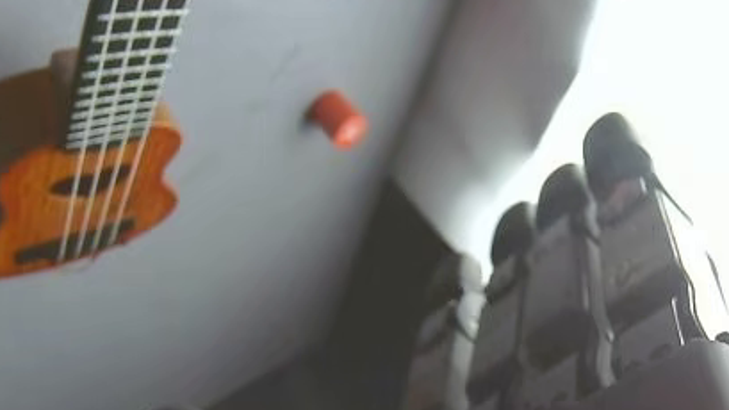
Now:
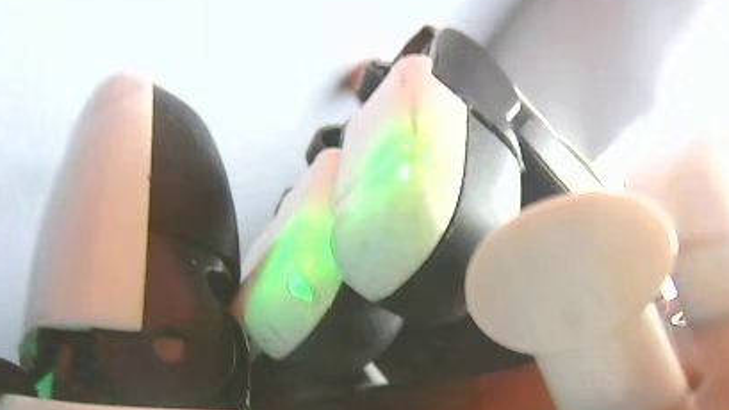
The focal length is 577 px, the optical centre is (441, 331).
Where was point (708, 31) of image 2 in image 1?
[600, 6]
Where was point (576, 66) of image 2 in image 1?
[504, 67]
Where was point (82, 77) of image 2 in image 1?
hidden
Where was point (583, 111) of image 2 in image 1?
[519, 103]
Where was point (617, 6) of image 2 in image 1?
[522, 6]
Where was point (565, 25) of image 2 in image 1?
[486, 35]
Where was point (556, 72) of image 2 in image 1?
[489, 76]
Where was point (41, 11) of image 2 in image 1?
hidden
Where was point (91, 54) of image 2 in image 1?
hidden
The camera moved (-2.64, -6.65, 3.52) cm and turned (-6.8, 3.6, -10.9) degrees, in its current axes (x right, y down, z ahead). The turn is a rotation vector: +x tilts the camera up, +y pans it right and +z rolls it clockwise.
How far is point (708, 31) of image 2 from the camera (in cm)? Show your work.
In image 1: (600, 6)
Lens distortion: small
With the camera's turn undone = (600, 6) rotated by (6.8, -3.6, 10.9) degrees = (640, -47)
Shift in y = -47 - 31 = -78 px
Pixels from centre = -47 - 331 = -378 px
Depth = (focal length · move down - pixels from centre · move ahead) / shift = (577 · (-6.65) - (-378) · 3.52) / (-78) = (-3837.05 - (-1330.56)) / (-78) = -2506.49 / (-78) = 32.1 cm
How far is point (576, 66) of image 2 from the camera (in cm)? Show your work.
In image 1: (504, 67)
Lens distortion: small
With the camera's turn undone = (504, 67) rotated by (6.8, -3.6, 10.9) degrees = (529, -3)
Shift in y = -3 - 66 = -69 px
Pixels from centre = -3 - 331 = -334 px
Depth = (focal length · move down - pixels from centre · move ahead) / shift = (577 · (-6.65) - (-334) · 3.52) / (-69) = (-3837.05 - (-1175.68)) / (-69) = -2661.37 / (-69) = 38.6 cm
